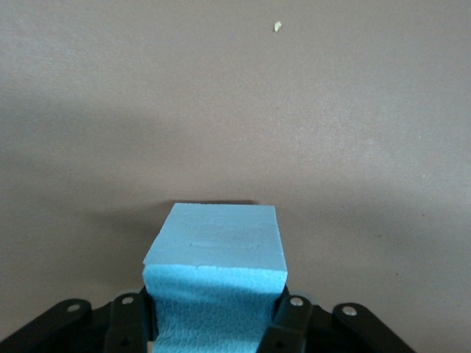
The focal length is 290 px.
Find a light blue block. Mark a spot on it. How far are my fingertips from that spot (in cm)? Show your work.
Where the fingertips would meet: pixel (219, 287), depth ≈ 16.4 cm
Light blue block: pixel (215, 270), depth ≈ 11.1 cm
Ahead = object depth - fingertip depth = 11.1 - 16.4 = -5.3 cm
Right of the fingertips ≈ 0.2 cm
Down from the fingertips ≈ -2.7 cm
Straight-line distance = √(ahead² + right² + down²) = √((-5.3)² + 0.2² + (-2.7)²) = 6.0 cm
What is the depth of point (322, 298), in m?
0.200
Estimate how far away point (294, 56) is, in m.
0.172
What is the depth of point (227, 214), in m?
0.152
